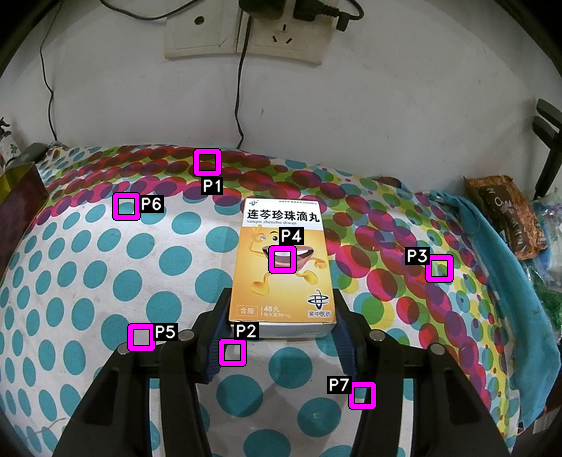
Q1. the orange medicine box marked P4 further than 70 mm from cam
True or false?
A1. true

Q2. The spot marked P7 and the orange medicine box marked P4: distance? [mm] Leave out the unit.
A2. 96

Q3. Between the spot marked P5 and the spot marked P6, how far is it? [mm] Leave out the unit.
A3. 124

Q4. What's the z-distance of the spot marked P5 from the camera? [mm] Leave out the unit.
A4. 100

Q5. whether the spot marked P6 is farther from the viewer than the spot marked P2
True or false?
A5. true

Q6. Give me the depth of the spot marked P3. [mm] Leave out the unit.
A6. 168

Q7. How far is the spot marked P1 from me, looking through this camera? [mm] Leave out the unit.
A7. 216

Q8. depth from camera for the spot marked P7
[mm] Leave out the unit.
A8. 95

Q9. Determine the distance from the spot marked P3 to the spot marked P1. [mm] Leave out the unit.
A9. 265

